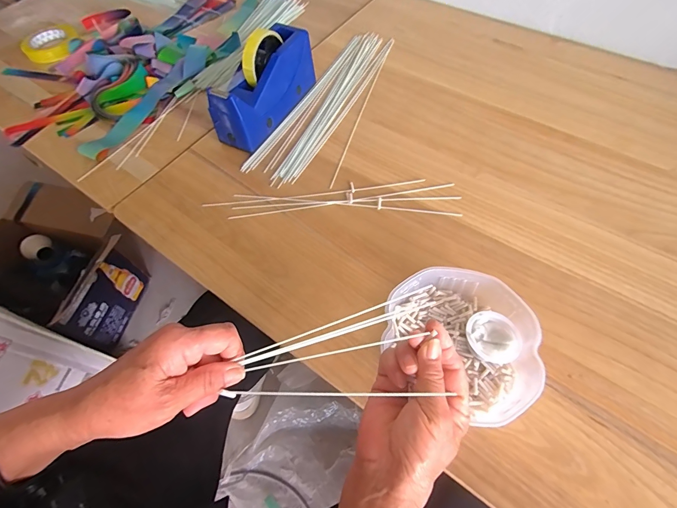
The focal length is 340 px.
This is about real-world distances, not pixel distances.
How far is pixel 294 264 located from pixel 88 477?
0.946ft

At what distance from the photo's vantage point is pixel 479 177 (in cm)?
51.1

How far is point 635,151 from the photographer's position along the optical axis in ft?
1.687

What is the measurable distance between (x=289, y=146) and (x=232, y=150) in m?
0.093

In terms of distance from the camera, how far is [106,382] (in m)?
0.231

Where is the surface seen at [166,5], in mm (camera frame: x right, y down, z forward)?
(-400, -576, 801)

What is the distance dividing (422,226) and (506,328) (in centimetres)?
16.8

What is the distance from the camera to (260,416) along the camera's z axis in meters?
0.825

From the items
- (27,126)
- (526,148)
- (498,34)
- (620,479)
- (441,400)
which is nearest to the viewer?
(441,400)

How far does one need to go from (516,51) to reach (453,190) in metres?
0.368

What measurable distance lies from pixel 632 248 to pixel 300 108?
529mm

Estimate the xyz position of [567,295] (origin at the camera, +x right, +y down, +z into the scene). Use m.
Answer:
(0.276, 0.049, 0.416)

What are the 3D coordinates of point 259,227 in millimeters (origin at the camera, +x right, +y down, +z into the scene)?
(-111, -37, 481)

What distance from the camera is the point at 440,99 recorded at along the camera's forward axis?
60.0 cm

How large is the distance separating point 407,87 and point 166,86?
0.444 meters

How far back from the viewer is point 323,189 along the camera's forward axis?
0.508m

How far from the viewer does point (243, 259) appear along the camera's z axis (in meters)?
0.461

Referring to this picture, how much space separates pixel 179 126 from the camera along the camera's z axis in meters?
0.599

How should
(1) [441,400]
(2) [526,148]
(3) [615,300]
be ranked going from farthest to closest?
(2) [526,148]
(3) [615,300]
(1) [441,400]

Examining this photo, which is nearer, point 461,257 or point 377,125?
point 461,257

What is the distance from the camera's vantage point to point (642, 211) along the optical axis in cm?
46.7

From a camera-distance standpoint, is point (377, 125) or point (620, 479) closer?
point (620, 479)

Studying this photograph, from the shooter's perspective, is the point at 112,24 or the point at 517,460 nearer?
the point at 517,460
